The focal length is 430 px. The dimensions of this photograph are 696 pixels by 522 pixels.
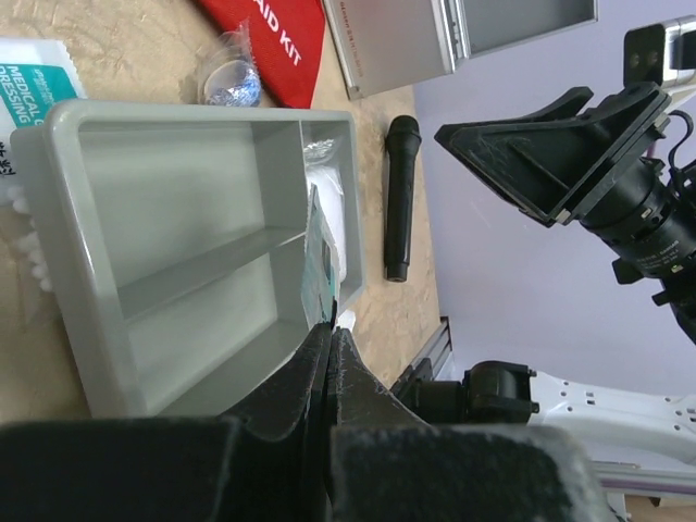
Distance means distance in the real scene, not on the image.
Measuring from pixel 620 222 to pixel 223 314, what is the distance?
0.909 ft

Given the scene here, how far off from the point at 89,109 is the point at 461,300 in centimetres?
76.3

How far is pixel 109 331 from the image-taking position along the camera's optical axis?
0.143 meters

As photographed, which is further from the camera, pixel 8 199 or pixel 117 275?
pixel 117 275

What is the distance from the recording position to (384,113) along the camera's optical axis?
608 mm

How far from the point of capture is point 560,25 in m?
0.534

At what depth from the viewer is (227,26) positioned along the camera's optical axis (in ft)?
0.874

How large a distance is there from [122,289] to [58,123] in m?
0.088

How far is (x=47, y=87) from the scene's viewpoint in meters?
0.169

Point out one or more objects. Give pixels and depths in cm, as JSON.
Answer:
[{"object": "teal-and-white dressing packet", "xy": [319, 256], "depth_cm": 13.7}, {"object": "wrapped bandage", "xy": [231, 78], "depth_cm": 24.8}, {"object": "grey divided tray", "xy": [65, 196], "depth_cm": 12.7}, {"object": "silver metal case", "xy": [402, 44], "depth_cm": 43.6}]

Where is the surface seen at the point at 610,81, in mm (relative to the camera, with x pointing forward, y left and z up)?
(689, -420, 302)

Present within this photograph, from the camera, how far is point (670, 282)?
328mm

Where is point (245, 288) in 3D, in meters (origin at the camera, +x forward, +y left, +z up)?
(0.279, 0.072, -0.016)

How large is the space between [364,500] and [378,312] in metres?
0.481

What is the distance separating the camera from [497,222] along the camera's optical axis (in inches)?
30.72

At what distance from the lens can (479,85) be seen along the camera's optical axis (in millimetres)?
766

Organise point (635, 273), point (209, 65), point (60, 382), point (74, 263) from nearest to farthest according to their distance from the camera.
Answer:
point (74, 263) < point (60, 382) < point (209, 65) < point (635, 273)

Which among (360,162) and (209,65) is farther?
(360,162)
